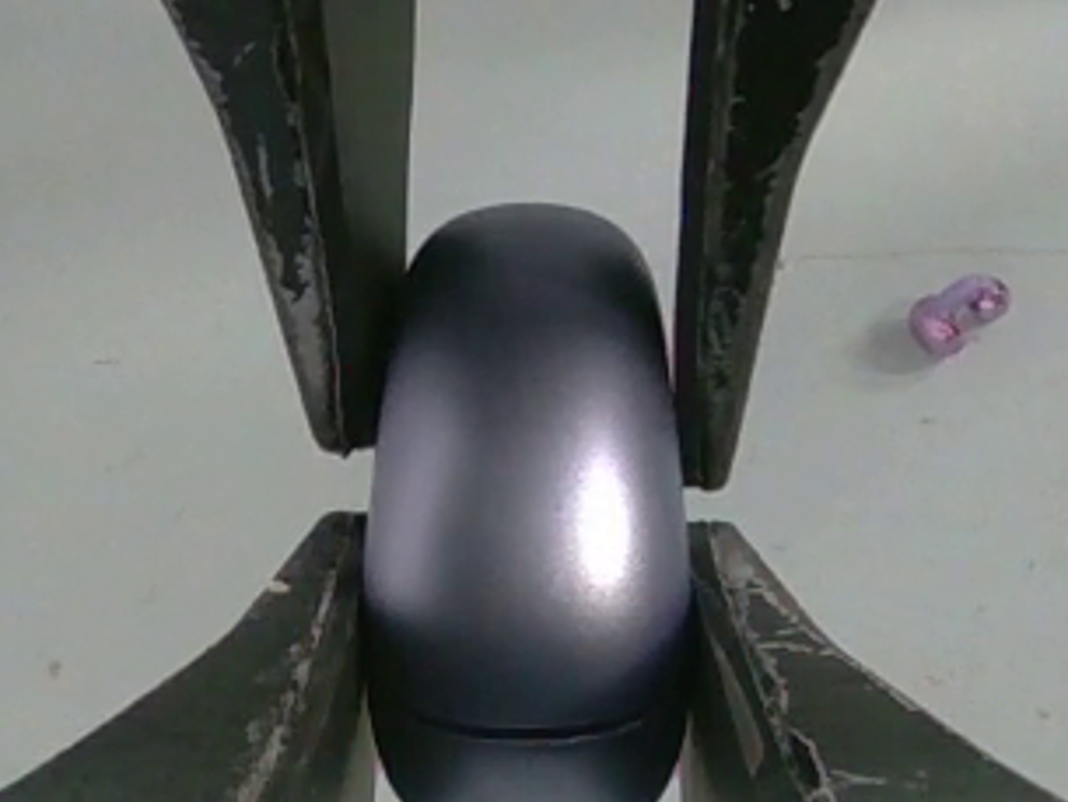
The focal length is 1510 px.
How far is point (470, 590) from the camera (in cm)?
11.8
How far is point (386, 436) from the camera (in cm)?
13.3
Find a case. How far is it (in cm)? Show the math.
Pixel: (523, 544)
Opposite edges: (366, 536), (685, 521)
Size in pixels = sqrt((685 - 366)^2 + (536 - 521)^2) = 319 px
Actual size: about 2.6 cm
Depth = focal length * actual size / size in pixels = 1510 * 2.6 / 319 = 12.3 cm
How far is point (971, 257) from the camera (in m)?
0.449
